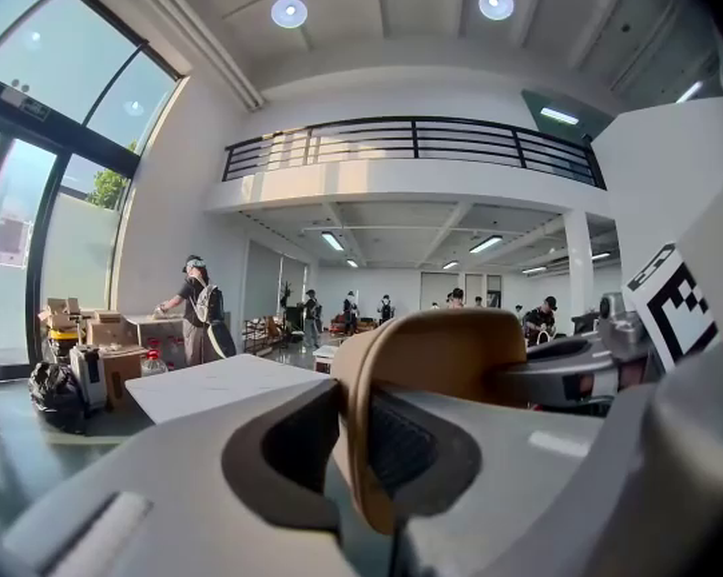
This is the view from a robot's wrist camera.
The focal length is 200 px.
> For this image, is the camera closer to the point at (273, 291) or not, when compared with the point at (189, 130)? Yes or no?
No.
> How much distance separates the camera from the point at (455, 107) in m? No need to be exact. Digits only.
2.2
> What is the true 3D distance from the point at (404, 255) to the point at (429, 112) in m? No need to be exact. Digits only.
3.5
> Next, the distance between the point at (455, 107) and the point at (376, 233). Use m. No need to be exact. Digits only.
2.7
> checking depth order, the point at (404, 255) or the point at (376, 233) nearer the camera?
point at (376, 233)
> How far from the camera would you say the point at (429, 112) is in m? No need to be exact. Digits only.
2.2
